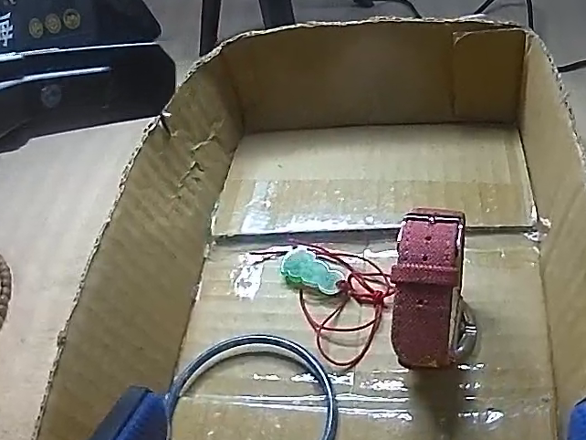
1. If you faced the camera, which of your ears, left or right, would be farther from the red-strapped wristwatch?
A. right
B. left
A. right
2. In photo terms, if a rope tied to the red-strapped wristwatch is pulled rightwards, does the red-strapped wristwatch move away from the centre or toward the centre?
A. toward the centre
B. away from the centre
B. away from the centre
